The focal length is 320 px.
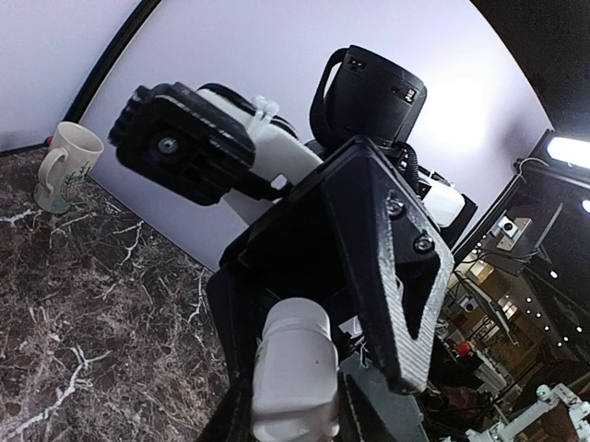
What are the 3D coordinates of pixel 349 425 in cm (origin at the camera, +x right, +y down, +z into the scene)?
(1.5, 5.0, 6.6)

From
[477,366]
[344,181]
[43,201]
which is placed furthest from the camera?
[477,366]

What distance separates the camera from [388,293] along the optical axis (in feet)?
0.274

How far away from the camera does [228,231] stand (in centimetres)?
74.4

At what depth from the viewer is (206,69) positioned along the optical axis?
2.072ft

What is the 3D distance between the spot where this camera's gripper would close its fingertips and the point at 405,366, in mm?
39

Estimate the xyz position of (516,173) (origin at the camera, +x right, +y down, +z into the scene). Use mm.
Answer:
(651, -138, 727)

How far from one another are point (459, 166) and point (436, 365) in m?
3.128

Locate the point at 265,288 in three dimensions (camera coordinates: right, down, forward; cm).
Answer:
(-1.1, 3.3, 15.5)

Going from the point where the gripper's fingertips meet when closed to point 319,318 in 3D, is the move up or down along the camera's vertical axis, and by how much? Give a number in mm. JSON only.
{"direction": "up", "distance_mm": 18}

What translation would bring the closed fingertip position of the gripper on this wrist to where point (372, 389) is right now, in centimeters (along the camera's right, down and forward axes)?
(22.4, 39.0, 64.3)

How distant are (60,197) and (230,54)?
0.455m

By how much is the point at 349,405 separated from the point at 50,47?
2.191 feet

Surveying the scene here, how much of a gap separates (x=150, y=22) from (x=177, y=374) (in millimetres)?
728

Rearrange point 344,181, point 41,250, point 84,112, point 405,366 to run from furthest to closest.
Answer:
1. point 84,112
2. point 41,250
3. point 344,181
4. point 405,366

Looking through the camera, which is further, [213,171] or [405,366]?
[213,171]

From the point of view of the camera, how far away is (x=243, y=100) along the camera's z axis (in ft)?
0.434

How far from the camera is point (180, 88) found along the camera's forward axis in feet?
0.354

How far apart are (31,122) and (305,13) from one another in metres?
0.644

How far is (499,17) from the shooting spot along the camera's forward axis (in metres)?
1.819

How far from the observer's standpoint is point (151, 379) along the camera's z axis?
35.5 cm

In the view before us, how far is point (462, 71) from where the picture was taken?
63.9 cm

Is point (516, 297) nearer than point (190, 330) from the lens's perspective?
No

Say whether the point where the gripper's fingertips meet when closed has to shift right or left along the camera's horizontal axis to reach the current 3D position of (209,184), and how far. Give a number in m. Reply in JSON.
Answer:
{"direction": "left", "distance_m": 0.034}

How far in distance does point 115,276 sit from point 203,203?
422mm

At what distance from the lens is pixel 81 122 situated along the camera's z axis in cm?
65.5

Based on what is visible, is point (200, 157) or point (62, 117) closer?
point (200, 157)
